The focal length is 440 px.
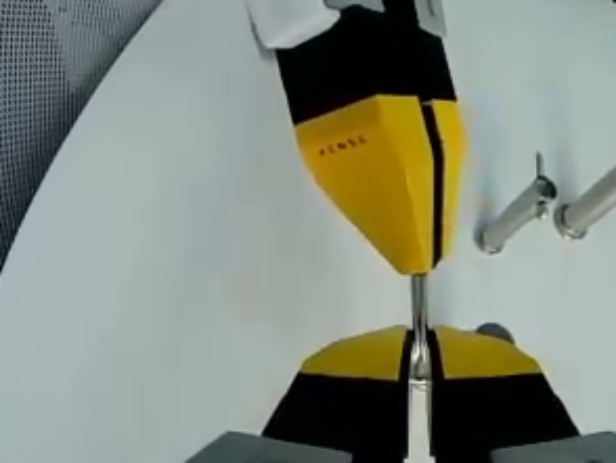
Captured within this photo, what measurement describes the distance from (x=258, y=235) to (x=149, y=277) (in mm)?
60

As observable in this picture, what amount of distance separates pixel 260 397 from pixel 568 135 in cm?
28.2

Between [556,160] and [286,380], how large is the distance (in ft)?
0.77

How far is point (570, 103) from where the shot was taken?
12.07 inches

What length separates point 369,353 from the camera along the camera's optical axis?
10.4 cm

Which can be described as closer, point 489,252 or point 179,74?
point 489,252

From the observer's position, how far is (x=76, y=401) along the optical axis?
18.0 cm

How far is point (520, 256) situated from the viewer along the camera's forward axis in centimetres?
24.2

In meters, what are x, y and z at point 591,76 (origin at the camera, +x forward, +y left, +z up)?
(0.329, -0.260, 0.135)

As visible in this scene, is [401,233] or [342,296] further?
[342,296]

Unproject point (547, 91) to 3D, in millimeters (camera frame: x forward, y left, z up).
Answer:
(309, -194, 110)

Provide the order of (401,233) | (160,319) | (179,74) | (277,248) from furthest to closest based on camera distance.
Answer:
(179,74)
(277,248)
(160,319)
(401,233)

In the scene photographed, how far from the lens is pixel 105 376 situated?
18.8 cm

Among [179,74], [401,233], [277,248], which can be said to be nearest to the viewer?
[401,233]

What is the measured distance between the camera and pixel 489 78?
0.995ft

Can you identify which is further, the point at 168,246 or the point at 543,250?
the point at 543,250

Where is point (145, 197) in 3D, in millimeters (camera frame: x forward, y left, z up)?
(228, 87, 14)

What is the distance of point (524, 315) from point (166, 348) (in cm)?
18.7

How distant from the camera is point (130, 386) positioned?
188 mm

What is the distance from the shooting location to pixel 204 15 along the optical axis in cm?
28.9

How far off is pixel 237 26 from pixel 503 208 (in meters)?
0.22

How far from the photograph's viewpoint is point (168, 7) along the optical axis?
0.29 meters

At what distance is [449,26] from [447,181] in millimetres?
272
